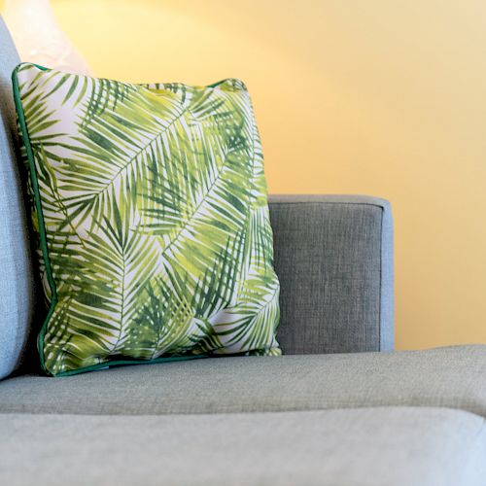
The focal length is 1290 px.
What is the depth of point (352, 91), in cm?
296.4
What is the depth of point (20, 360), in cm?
197.2
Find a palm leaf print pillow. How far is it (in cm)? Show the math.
Position in the image: (147, 221)
Endpoints: (100, 81), (193, 355)
Size in pixels = sqrt((193 - 100)^2 + (355 - 81)^2) = 289 px
Physical size ≈ 45.0 cm
Distance from the camera = focal length * physical size / size in pixels = 1290 * 45.0 / 289 = 200.9 cm
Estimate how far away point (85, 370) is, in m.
1.965
